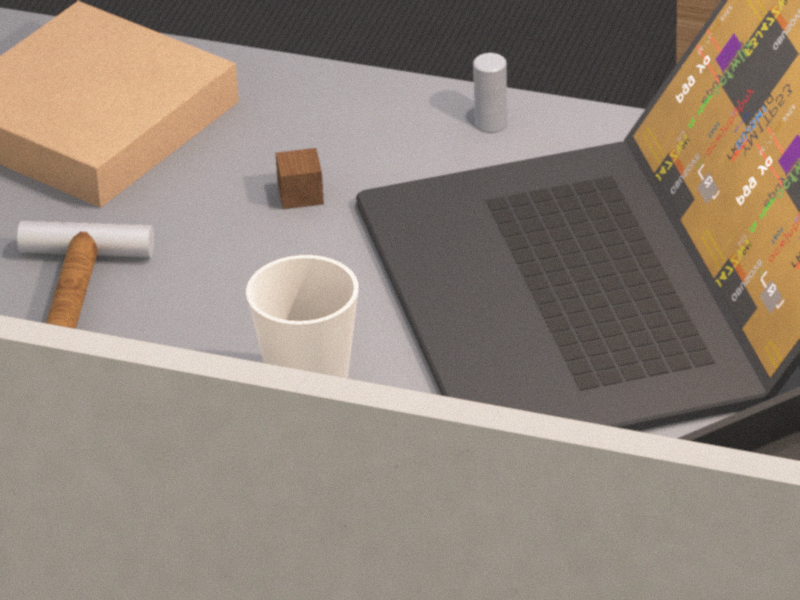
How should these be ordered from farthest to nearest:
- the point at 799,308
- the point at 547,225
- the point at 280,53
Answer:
the point at 280,53, the point at 547,225, the point at 799,308

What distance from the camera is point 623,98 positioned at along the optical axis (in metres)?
4.82

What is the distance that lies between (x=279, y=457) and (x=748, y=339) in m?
0.81

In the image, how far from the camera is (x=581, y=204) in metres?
3.02

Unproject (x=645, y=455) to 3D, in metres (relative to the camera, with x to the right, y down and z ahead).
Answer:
(0.138, 0.087, 2.040)

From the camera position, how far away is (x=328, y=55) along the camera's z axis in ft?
16.16

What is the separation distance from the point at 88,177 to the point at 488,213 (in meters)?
0.34

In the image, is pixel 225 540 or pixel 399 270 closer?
pixel 225 540

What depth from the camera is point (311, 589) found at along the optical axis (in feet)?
7.18

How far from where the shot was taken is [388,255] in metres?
2.98

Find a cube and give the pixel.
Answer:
(299,178)

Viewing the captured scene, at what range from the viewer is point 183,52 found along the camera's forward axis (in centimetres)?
317.1

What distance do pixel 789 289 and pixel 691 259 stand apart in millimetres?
143

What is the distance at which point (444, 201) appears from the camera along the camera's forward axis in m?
3.04

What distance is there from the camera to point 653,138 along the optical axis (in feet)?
10.03

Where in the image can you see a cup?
(305, 313)

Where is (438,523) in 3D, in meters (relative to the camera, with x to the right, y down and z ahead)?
(0.023, 0.131, 2.122)

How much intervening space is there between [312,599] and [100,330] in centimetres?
77.8
